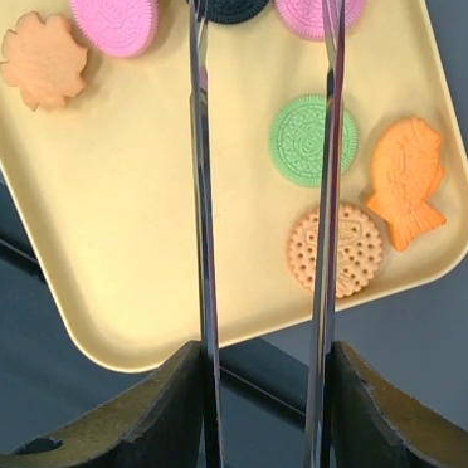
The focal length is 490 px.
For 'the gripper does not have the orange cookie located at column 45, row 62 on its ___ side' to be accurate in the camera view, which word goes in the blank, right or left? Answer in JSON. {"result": "right"}
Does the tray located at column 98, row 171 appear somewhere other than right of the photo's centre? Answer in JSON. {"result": "yes"}
